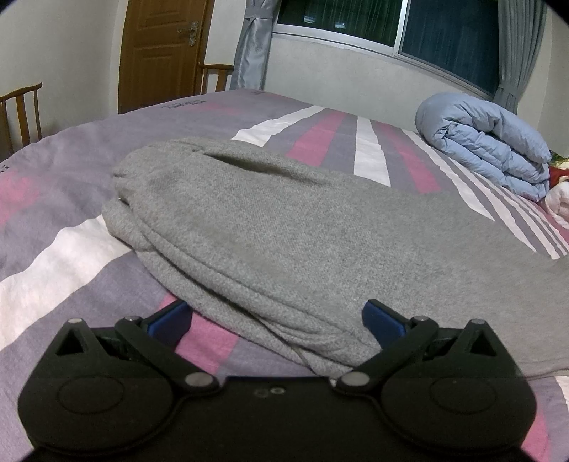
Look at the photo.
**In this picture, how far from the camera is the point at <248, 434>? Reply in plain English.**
Its depth is about 4.2 centimeters.

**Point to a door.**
<160, 54>

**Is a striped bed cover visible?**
yes

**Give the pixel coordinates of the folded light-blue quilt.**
<487, 142>

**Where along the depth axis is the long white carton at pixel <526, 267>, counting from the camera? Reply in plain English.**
I don't see any long white carton in this image.

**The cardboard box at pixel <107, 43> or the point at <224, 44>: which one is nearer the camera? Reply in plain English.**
No cardboard box in view, so I can't say.

